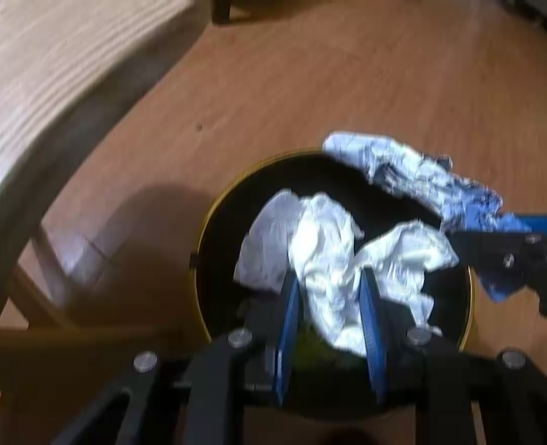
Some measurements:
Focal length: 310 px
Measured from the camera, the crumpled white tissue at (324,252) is 122 millimeters away.
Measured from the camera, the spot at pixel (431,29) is 962 millimeters away.
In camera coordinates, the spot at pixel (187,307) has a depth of 468 millimeters.
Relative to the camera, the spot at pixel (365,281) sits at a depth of 108 millimeters.
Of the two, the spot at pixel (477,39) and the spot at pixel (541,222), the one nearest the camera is the spot at pixel (541,222).
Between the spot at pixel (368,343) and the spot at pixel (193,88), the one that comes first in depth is the spot at pixel (368,343).
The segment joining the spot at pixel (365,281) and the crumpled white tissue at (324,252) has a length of 21 millimeters.
